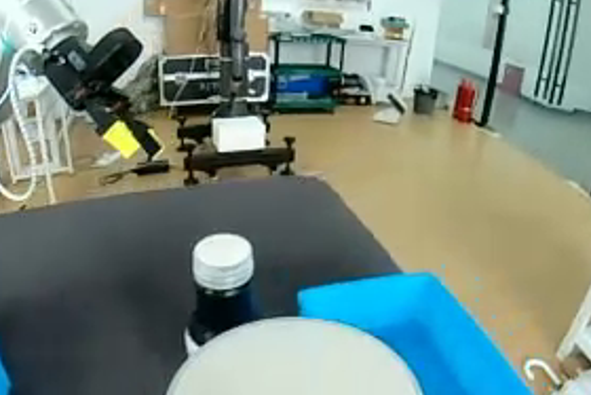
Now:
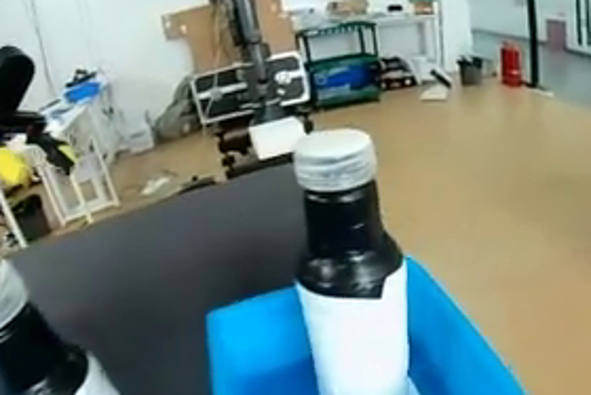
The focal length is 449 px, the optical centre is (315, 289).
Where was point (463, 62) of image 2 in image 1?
[419, 91]
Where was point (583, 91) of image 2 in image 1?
[528, 138]
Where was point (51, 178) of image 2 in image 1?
[13, 132]
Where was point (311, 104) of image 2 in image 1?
[268, 105]
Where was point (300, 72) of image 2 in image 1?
[265, 73]
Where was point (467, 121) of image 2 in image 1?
[415, 148]
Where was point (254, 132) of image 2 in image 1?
[217, 124]
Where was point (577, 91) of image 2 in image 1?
[522, 137]
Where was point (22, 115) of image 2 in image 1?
[117, 91]
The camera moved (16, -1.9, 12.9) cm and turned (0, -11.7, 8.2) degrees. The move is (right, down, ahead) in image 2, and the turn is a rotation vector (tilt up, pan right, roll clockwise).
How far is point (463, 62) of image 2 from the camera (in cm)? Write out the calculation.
In image 1: (419, 91)
Lens distortion: too large to triangulate
Estimated depth: about 385.3 cm
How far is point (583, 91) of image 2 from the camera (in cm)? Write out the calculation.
In image 1: (528, 138)
Lens distortion: too large to triangulate
Estimated depth: about 311.0 cm
